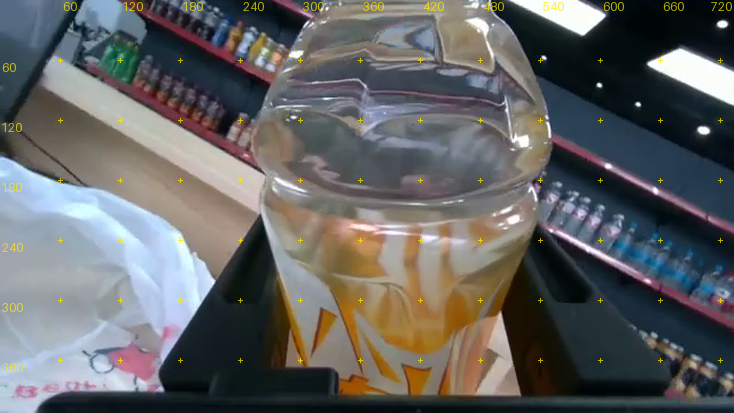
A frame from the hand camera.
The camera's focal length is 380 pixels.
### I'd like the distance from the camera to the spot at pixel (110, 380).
approximately 0.34 metres

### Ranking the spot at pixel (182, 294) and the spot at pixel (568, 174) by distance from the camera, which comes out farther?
the spot at pixel (568, 174)

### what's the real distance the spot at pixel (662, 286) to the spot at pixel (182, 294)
approximately 2.24 metres

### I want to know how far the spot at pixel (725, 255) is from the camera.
approximately 2.00 metres

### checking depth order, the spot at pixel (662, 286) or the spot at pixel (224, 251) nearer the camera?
the spot at pixel (224, 251)

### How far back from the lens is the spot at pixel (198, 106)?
approximately 2.11 metres

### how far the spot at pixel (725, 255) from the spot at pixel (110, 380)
approximately 2.74 metres

